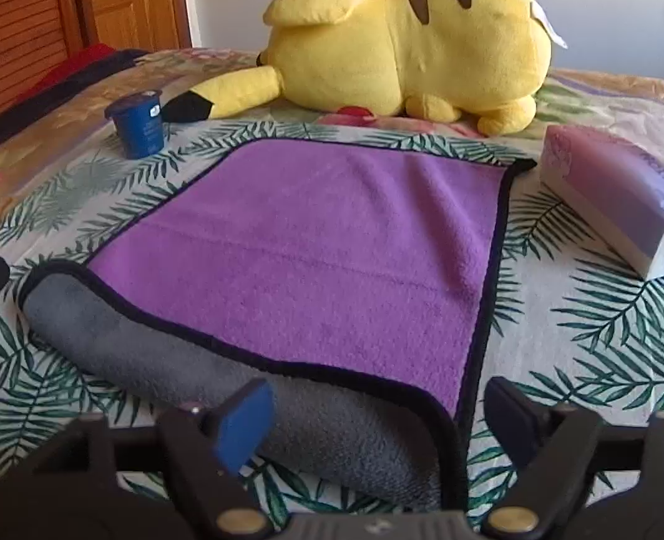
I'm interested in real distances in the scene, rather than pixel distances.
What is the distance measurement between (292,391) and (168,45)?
6.151 ft

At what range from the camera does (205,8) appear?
169.7cm

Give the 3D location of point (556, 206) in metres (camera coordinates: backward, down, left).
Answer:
(-0.348, -0.053, -0.184)

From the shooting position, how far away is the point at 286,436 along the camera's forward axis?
18.5 centimetres

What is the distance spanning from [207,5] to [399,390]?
198.5 centimetres

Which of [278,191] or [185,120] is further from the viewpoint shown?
[185,120]

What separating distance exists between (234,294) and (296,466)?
130 mm

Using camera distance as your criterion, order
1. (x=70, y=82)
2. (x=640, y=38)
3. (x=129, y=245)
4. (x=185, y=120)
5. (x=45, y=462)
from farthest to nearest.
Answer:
1. (x=640, y=38)
2. (x=70, y=82)
3. (x=185, y=120)
4. (x=129, y=245)
5. (x=45, y=462)

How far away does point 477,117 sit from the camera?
0.563 metres

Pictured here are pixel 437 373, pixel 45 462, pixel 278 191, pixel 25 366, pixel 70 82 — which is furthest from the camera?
pixel 70 82

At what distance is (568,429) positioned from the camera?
7.6 centimetres

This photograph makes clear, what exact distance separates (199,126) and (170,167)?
117 millimetres

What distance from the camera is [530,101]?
0.520 metres

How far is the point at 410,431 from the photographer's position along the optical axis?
0.175 metres

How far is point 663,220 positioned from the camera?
9.46 inches

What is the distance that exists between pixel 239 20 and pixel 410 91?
4.830 feet

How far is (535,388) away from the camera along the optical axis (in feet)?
0.701

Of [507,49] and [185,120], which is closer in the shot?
[507,49]

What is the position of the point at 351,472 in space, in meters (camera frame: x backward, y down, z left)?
(-0.172, 0.081, -0.007)

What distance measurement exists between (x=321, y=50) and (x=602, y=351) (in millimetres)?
480

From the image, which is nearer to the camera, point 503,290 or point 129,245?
point 503,290

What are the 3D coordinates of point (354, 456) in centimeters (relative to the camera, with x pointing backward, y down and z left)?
(-17.4, 7.4, -0.8)

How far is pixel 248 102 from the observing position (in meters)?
0.579
